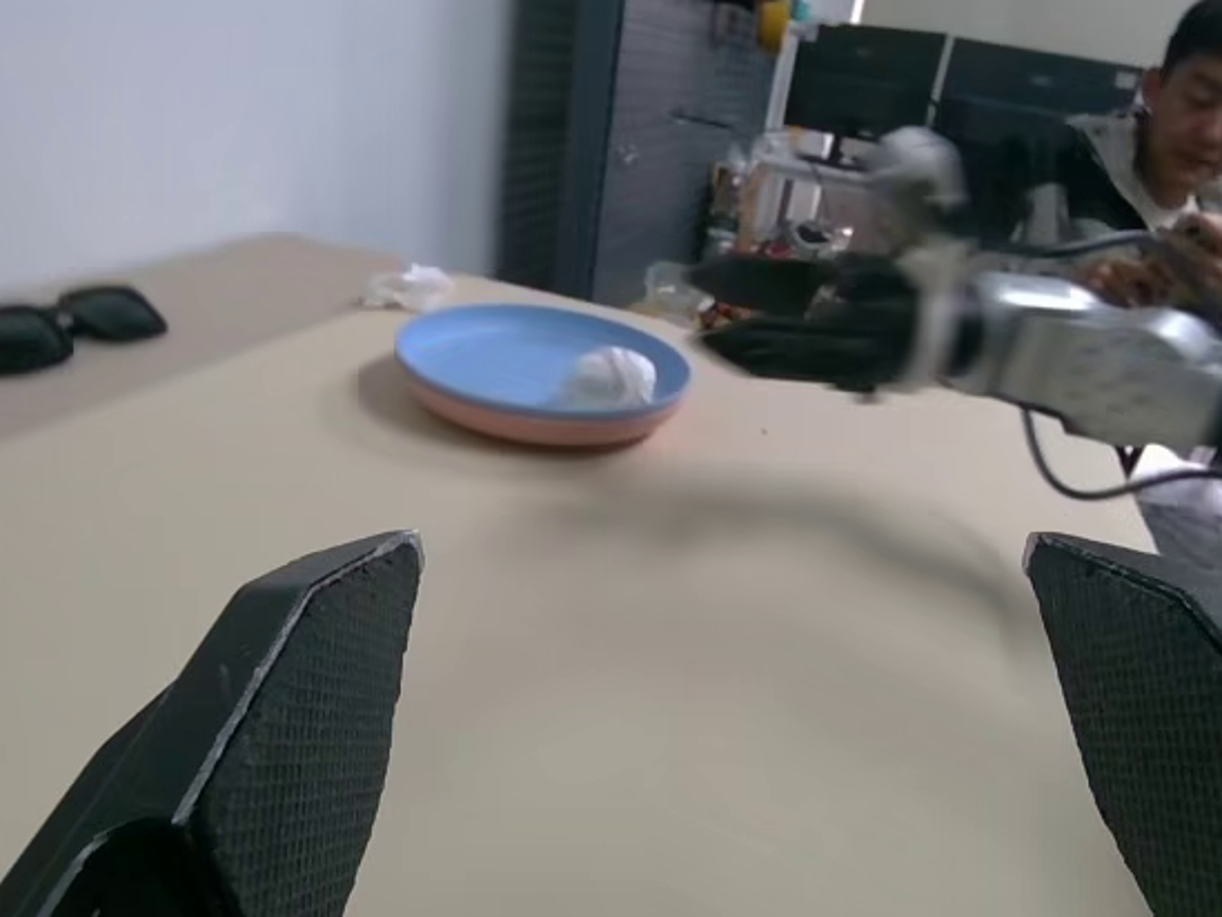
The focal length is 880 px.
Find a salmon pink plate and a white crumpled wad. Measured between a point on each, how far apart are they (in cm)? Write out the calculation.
Salmon pink plate: at (537, 421), depth ≈ 49.3 cm
White crumpled wad: at (611, 377), depth ≈ 54.9 cm
Difference across the image ≈ 5.1 cm
Depth difference = 54.9 − 49.3 = 5.6 cm
Total distance = √(difference across the image² + depth difference²) = √(5.1² + 5.6²) = 7.6 cm
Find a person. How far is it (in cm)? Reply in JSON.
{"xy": [1220, 103], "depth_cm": 106.0}
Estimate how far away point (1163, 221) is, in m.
1.166
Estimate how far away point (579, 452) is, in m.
0.517
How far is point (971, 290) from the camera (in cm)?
39.9
